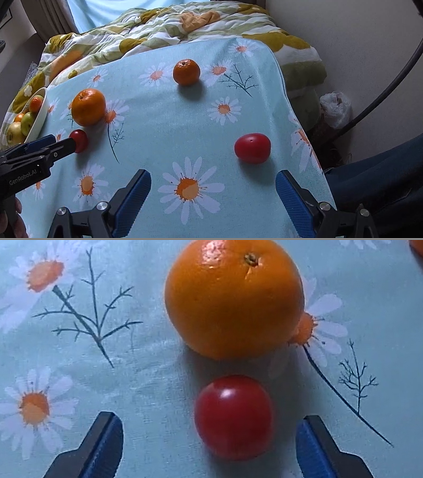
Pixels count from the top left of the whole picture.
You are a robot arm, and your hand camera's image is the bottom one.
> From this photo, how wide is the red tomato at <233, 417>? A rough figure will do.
3 cm.
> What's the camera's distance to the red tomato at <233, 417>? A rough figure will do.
13 cm.
